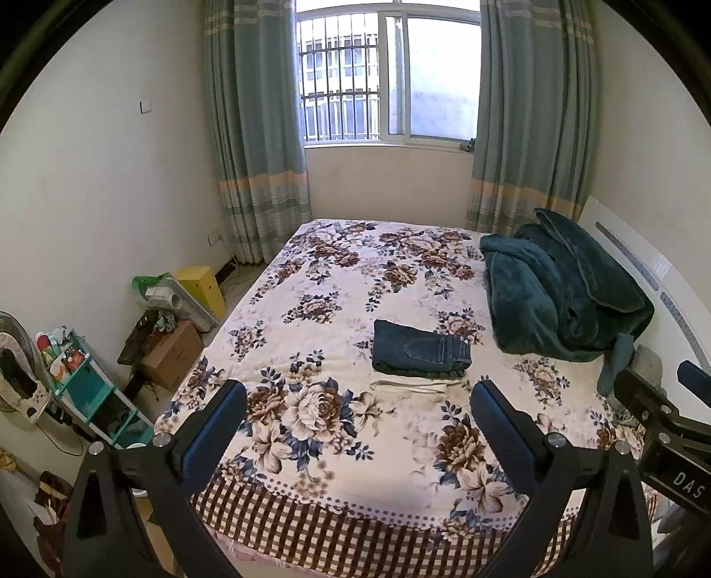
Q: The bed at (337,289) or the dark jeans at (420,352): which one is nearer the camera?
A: The dark jeans
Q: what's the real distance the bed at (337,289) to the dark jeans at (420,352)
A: 49.4 cm
